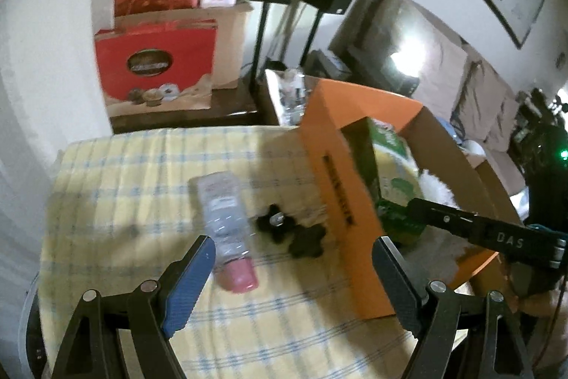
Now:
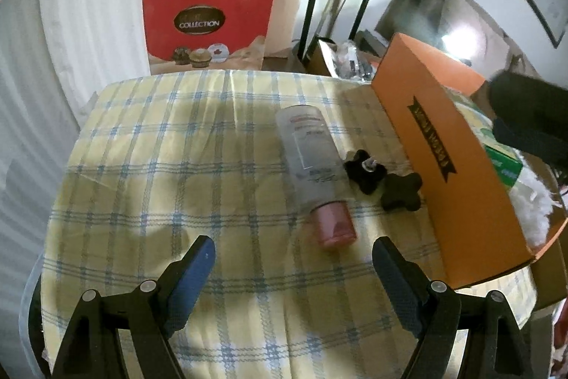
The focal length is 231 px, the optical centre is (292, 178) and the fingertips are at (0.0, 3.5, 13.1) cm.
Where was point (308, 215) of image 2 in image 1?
[223, 267]
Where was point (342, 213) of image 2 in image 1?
[246, 267]
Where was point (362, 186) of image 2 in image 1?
[272, 237]
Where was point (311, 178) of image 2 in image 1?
[221, 239]
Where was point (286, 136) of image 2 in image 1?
[205, 203]
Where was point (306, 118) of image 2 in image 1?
[221, 186]
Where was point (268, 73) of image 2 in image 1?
[200, 130]
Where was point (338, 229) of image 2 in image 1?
[242, 280]
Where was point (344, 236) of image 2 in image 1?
[247, 285]
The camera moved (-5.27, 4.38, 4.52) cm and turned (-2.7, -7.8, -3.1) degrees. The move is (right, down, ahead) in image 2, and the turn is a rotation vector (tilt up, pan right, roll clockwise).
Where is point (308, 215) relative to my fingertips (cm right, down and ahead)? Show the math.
Match in image 1: (223, 267)
Lens distortion: too large to triangulate
Depth ~ 17.4 cm
Right of the camera = (x - centre x) * depth / focal length = (308 - 292) * 17.4 / 231 = 1.2 cm
Down from the camera = (y - centre y) * depth / focal length = (215 - 178) * 17.4 / 231 = 2.8 cm
Offset = (right, down, depth) - fingertips = (1.2, 2.8, 17.4) - (0.0, 3.5, 13.1) = (1.2, -0.7, 4.3) cm
Would the fingertips close on that exact spot? no
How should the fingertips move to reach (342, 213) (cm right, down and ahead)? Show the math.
Match in image 1: (246, 267)
Lens distortion: too large to triangulate
Depth ~ 15.3 cm
Right of the camera = (x - centre x) * depth / focal length = (342 - 292) * 15.3 / 231 = 3.3 cm
Down from the camera = (y - centre y) * depth / focal length = (213 - 178) * 15.3 / 231 = 2.3 cm
Offset = (right, down, depth) - fingertips = (3.3, 2.3, 15.3) - (0.0, 3.5, 13.1) = (3.3, -1.2, 2.2) cm
Would the fingertips close on that exact spot? no
